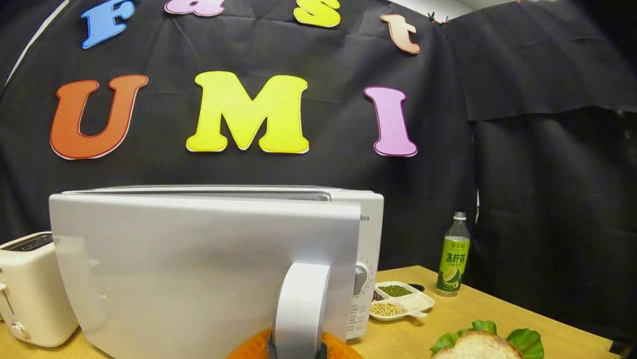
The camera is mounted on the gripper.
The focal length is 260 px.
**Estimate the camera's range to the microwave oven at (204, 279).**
13 centimeters.

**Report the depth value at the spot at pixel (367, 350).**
28 centimeters.

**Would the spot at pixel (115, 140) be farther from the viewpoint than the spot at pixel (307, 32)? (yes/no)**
No.

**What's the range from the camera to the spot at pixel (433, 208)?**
84 centimeters.

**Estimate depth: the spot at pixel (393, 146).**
81 centimeters.

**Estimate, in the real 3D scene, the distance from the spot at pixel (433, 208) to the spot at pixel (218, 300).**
85 centimeters.

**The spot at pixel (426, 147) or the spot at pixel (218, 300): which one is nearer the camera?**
The spot at pixel (218, 300).

